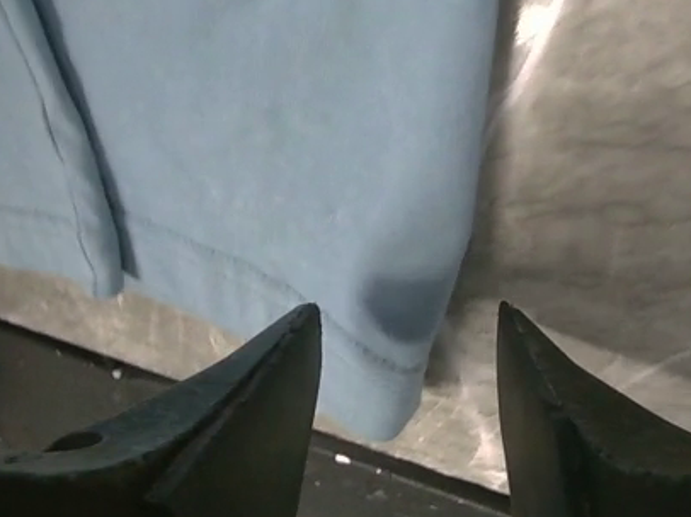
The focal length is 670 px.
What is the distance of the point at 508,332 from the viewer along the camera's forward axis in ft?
0.411

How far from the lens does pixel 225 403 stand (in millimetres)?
93

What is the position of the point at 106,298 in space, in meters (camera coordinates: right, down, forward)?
(-0.084, 0.014, 0.250)

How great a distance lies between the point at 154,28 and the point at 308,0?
48mm

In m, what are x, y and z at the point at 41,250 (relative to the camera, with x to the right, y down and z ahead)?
(-0.101, -0.003, 0.237)

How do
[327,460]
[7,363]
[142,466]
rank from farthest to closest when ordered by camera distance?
[7,363] → [327,460] → [142,466]

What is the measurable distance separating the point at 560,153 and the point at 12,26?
0.144 meters

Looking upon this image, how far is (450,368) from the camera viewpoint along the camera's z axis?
0.575 feet

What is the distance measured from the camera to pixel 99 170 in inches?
8.14

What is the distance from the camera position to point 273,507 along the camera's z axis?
10.9cm

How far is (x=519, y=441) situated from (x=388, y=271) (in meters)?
0.062

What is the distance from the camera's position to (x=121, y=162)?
7.95 inches

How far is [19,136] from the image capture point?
0.211 meters

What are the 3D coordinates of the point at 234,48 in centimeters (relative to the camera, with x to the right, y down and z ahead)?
(-2.5, -4.8, 15.7)

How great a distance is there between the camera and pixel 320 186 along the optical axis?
0.163 m

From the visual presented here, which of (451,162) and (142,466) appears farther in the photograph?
(451,162)

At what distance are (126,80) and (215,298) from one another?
0.223 ft

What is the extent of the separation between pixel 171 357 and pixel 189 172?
0.086 metres

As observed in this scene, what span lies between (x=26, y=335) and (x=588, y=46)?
0.266m

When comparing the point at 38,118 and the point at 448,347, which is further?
the point at 38,118

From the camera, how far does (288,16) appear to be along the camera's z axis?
14.4 cm

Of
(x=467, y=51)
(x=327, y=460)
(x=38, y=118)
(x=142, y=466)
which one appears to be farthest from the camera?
(x=327, y=460)

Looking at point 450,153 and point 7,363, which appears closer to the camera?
point 450,153
